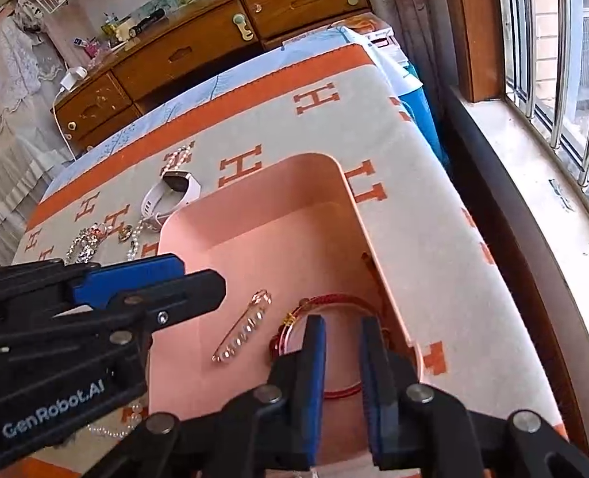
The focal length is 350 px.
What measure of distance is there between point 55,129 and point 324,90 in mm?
1334

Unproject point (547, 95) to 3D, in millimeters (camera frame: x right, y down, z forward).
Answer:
(562, -329, 592)

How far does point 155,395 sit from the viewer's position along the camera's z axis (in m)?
0.158

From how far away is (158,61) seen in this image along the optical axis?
0.962 m

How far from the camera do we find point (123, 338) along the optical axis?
3.51 inches

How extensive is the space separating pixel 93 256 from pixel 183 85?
90.3 cm

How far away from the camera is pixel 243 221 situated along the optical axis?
251 millimetres

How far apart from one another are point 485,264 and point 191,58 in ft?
3.498

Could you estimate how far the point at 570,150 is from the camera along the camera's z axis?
53.6 cm

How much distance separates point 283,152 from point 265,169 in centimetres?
9.2

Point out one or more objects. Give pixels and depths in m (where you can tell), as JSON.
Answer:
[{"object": "red string bracelet", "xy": [339, 298]}, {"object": "pink tray", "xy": [339, 177], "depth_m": 0.199}, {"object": "pearl pin", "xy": [242, 335], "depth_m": 0.207}]

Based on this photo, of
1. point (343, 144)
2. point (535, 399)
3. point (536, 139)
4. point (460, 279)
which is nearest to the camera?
point (535, 399)

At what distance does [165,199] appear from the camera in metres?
0.346

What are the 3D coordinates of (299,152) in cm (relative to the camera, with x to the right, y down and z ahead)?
(0.3, -7.5, 30.0)

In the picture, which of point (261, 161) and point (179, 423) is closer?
point (179, 423)

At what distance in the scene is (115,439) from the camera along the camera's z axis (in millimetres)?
200

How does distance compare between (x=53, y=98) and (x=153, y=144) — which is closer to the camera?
(x=153, y=144)

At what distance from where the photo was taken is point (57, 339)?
83 mm
